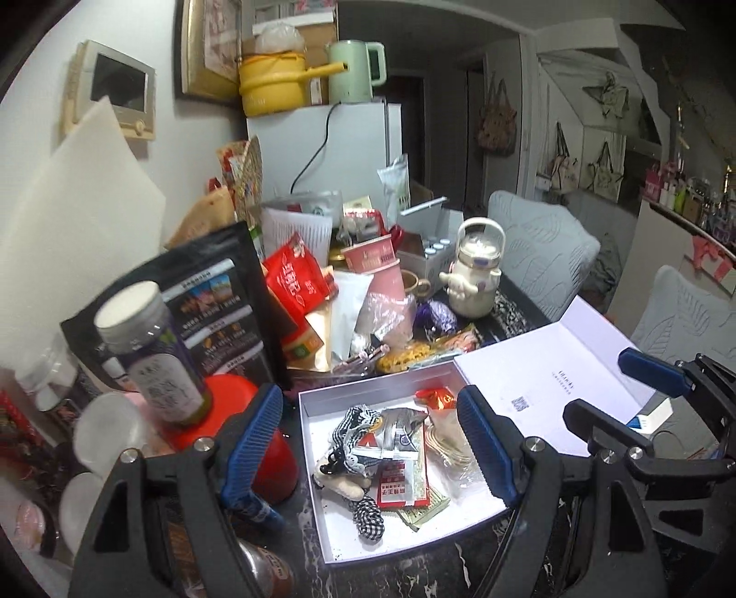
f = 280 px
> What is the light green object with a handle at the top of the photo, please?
A kettle or pitcher
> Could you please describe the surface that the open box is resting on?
It is resting on a dark tabletop with a white marble-like pattern.
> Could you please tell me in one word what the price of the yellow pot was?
Unknown
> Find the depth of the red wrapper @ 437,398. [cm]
approx. 36.1 centimeters
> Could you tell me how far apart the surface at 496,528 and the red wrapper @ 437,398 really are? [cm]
approx. 19.6 centimeters
